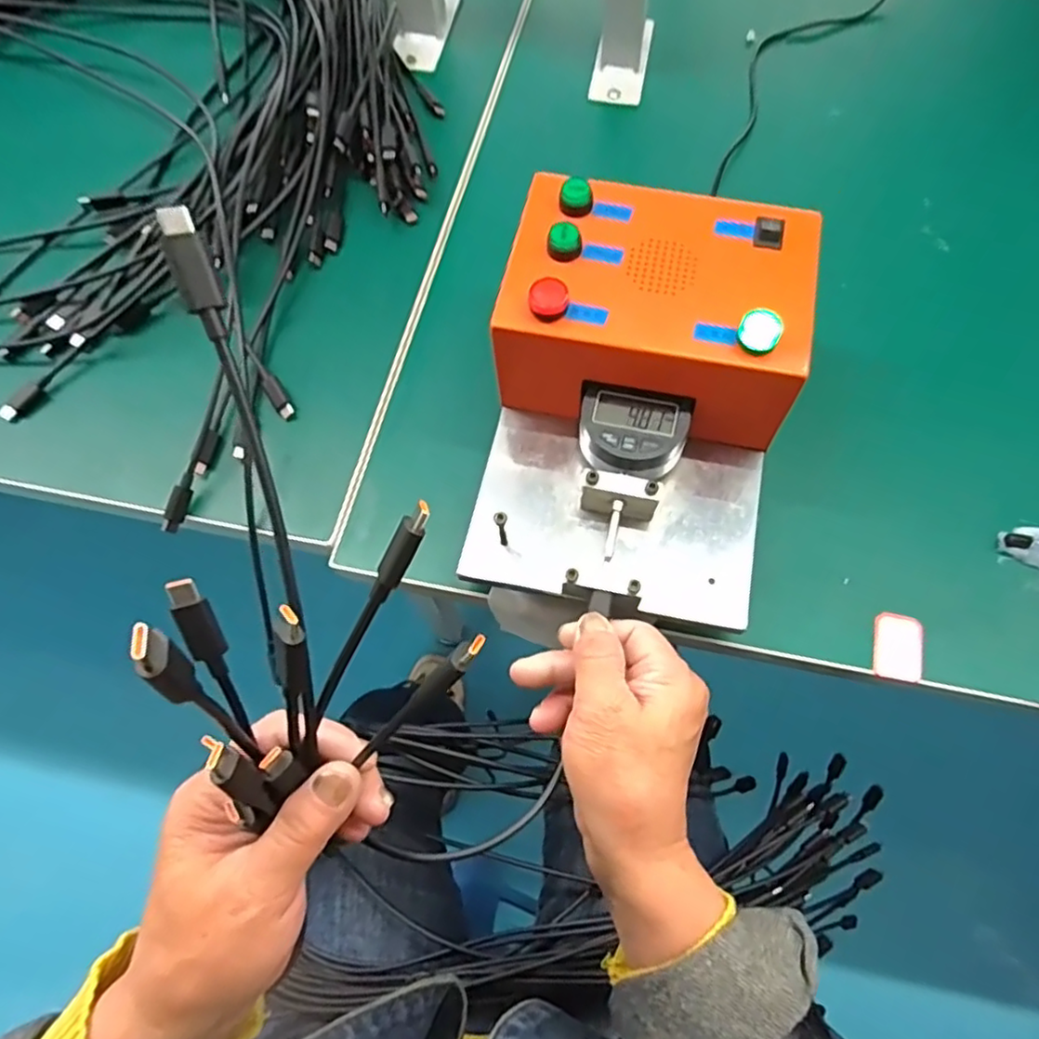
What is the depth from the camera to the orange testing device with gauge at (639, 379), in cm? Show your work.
Edge pixels: (610, 180), (549, 645)
True size parallel to the image plane ≈ 23.9 cm
Size in the image = √((610 - 549)² + (645 - 180)²) = 469 px
Focal length ≈ 650 px
Distance = focal length × true size / size in the image = 650 × 23.9 / 469 = 33.1 cm
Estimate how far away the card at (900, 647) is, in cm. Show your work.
Edge pixels: (897, 613), (897, 681)
True size parallel to the image plane ≈ 3.6 cm
Size in the image = 681 - 613 = 68 px
Distance = focal length × true size / size in the image = 650 × 3.6 / 68 = 34.4 cm
